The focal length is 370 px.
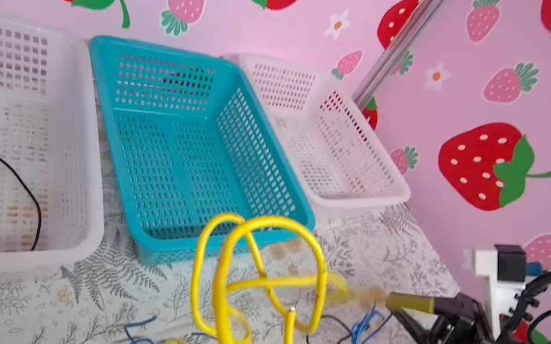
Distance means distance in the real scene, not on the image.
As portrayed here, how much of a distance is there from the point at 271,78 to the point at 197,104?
186 mm

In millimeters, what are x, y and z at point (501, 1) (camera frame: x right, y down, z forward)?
(443, -310, 797)

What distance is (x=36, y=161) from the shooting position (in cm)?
47.7

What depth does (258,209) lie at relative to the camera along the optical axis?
0.595m

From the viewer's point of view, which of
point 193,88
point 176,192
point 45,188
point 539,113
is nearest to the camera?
point 45,188

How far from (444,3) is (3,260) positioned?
0.946 meters

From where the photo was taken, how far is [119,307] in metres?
0.415

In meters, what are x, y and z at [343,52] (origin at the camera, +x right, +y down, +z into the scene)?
(0.154, -0.259, 0.912)

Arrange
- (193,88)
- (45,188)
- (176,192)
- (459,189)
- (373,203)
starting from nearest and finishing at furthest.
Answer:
(45,188) → (176,192) → (373,203) → (193,88) → (459,189)

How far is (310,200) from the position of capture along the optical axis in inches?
22.03

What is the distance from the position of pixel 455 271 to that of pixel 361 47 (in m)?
0.539

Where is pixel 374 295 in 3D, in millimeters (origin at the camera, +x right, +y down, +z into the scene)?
(172, 205, 639)

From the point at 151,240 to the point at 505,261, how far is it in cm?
36.7

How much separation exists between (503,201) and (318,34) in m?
0.504

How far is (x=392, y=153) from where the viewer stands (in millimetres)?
988

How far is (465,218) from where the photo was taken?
836 mm

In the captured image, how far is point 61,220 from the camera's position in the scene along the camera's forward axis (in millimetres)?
424

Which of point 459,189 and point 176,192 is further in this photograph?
point 459,189

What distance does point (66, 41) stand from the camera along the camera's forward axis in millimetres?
515

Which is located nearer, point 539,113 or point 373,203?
point 373,203

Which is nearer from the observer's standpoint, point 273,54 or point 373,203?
point 373,203

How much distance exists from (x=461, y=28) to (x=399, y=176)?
1.201 feet

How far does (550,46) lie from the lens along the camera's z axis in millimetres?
730
